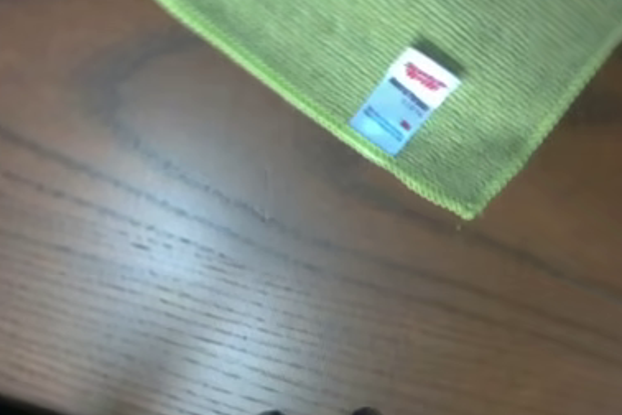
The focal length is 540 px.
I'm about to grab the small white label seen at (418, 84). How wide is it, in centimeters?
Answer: Approx. 2.1cm
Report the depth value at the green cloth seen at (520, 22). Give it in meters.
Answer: Approx. 0.181m
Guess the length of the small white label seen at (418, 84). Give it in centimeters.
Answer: Approx. 3.5cm
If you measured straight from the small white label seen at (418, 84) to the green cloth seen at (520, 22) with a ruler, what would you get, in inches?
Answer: Approx. 1.5in
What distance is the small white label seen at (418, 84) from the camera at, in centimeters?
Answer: Approx. 19.1cm
